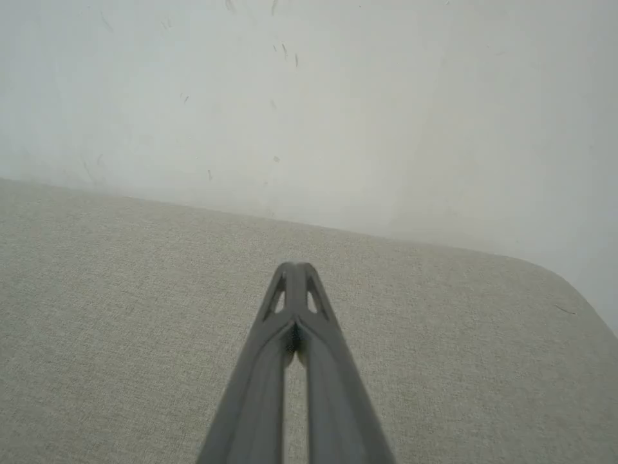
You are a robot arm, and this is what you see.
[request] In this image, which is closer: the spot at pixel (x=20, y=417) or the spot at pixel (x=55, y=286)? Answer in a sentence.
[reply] The spot at pixel (x=20, y=417) is closest.
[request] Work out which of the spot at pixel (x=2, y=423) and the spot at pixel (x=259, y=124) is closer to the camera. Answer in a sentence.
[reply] The spot at pixel (x=2, y=423) is nearer.
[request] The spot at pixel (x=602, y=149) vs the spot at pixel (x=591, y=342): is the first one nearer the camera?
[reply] nope
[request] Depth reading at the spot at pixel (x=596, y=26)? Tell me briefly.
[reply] Depth: 38.7 centimetres.
